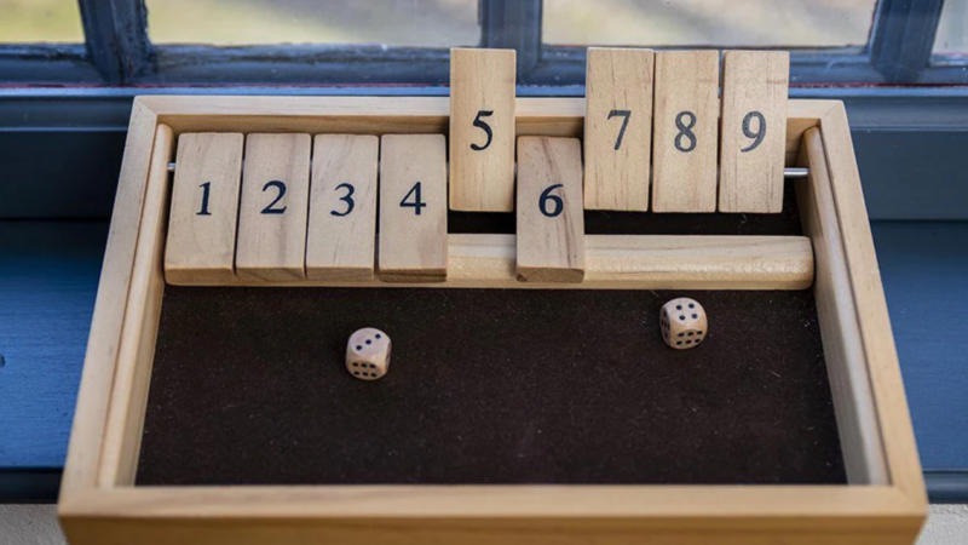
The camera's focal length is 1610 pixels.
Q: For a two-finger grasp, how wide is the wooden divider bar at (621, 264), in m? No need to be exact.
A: roughly 0.02 m
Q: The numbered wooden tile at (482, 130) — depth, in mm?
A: roughly 551 mm
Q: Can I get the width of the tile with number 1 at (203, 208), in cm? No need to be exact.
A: roughly 2 cm
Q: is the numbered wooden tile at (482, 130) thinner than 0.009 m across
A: no
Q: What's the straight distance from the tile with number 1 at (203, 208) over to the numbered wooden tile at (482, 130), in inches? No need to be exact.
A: roughly 4 in
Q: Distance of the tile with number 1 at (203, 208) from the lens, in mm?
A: roughly 545 mm
